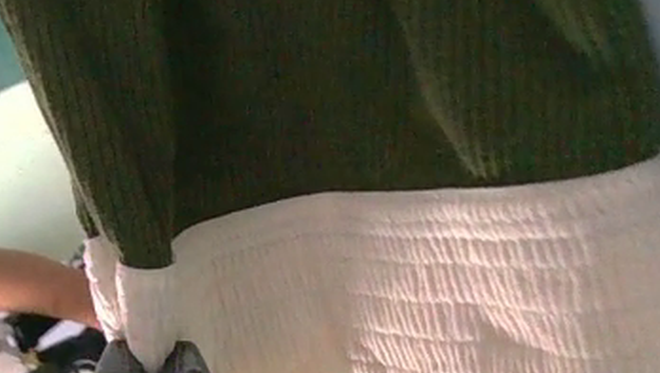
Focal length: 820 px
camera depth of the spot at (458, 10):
12.4 cm
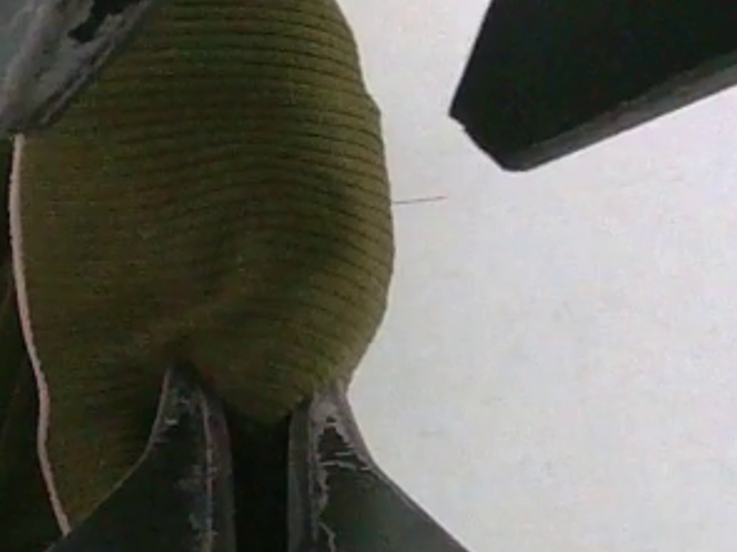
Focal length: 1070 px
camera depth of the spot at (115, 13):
7.7 cm
